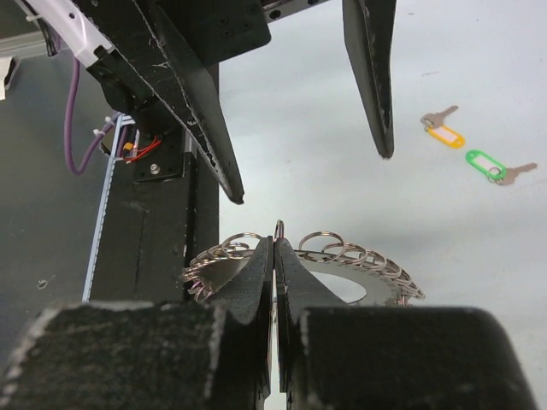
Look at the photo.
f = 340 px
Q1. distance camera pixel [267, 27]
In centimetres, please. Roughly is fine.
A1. Approx. 17cm.

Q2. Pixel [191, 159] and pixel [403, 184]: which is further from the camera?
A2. Pixel [191, 159].

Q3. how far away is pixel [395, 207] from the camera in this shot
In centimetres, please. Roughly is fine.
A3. Approx. 39cm.

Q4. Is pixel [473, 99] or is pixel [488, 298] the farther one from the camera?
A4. Pixel [473, 99].

